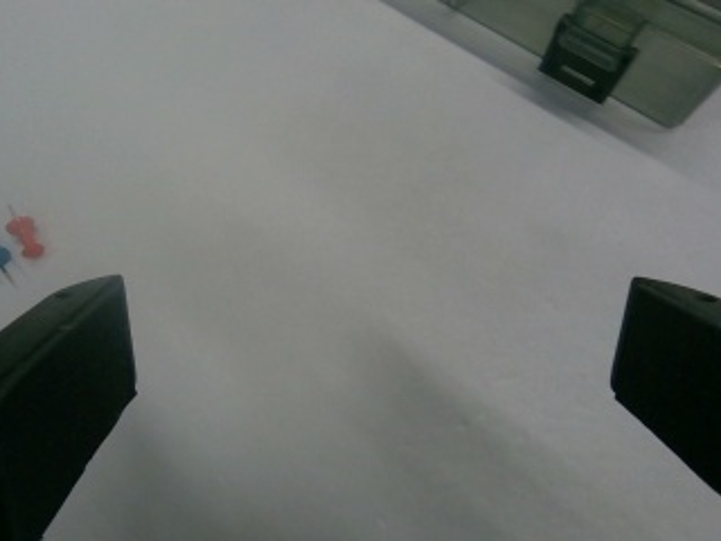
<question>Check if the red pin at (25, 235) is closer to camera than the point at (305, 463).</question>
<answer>No</answer>
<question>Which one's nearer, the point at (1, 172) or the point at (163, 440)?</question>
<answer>The point at (163, 440)</answer>
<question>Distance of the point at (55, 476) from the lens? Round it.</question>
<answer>6 cm</answer>
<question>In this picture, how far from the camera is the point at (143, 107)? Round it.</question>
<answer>19 cm</answer>
